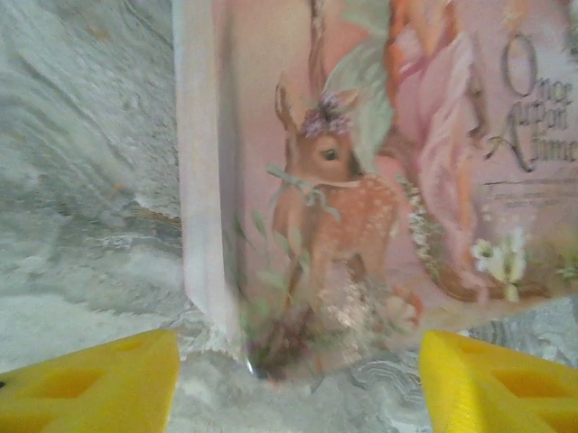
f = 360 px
(1) Looking at this photo, what's the depth of the marble table at (82, 181)?
[A] 41.7cm
[B] 29.6cm
[C] 14.9cm
[D] 21.0cm
Solution: C
(2) Looking at this photo, what's the depth of the pink box at (362, 163)?
[A] 19.9cm
[B] 11.2cm
Solution: B
(3) Looking at this photo, what's the depth of point (371, 229)?
[A] 18.8cm
[B] 11.4cm
[C] 31.1cm
[D] 6.9cm
Solution: B
(4) Looking at this photo, what's the depth of point (223, 168)?
[A] 19.3cm
[B] 9.7cm
Solution: B
(5) Looking at this photo, what's the depth of point (173, 330)?
[A] 16.8cm
[B] 81.4cm
[C] 48.1cm
[D] 28.5cm
Solution: A
(6) Looking at this photo, what's the depth of point (74, 234)?
[A] 8.9cm
[B] 5.4cm
[C] 14.8cm
[D] 24.6cm
Solution: C
